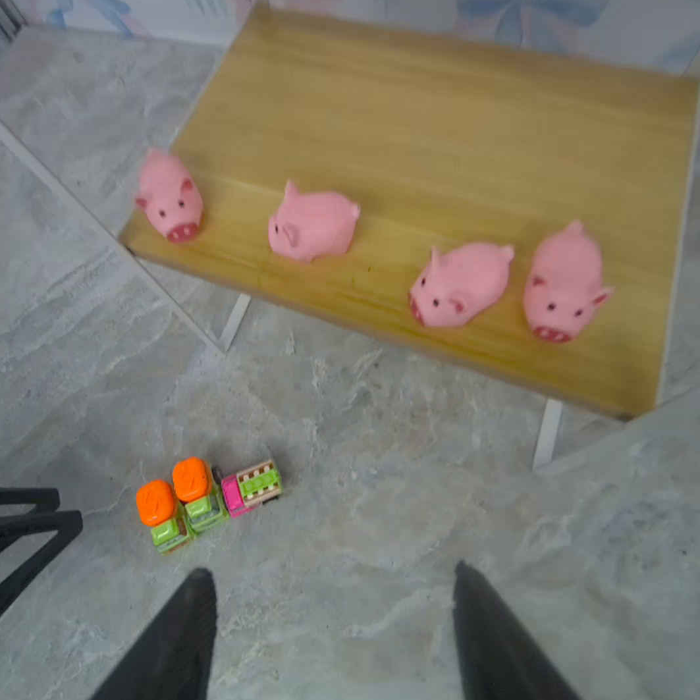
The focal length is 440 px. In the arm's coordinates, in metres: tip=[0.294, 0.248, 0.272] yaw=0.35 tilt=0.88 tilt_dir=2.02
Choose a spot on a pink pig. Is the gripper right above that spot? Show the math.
Pink pig: at (457, 286)
Going straight down, the gripper lands at: (371, 558)
Error right in the image ~ 0.049 m
Error up in the image ~ 0.107 m
Image right, in the arm's axes = (cos(yaw), sin(yaw)) = (cos(0.35), sin(0.35)) = (0.939, 0.343)
Image up, in the arm's axes = (-sin(yaw), cos(yaw)) = (-0.343, 0.939)
Move = error right * image right + error up * image up = 0.049 * (0.939, 0.343) + 0.107 * (-0.343, 0.939) = (0.009, 0.117) m
New position = tip + move = (0.294, 0.248) + (0.009, 0.117) = (0.303, 0.365) m
Distance to move = sqrt(0.009**2 + 0.117**2) = 0.117 m
Lined up (within 0.02 m)? 0.117 >= 0.02, so no
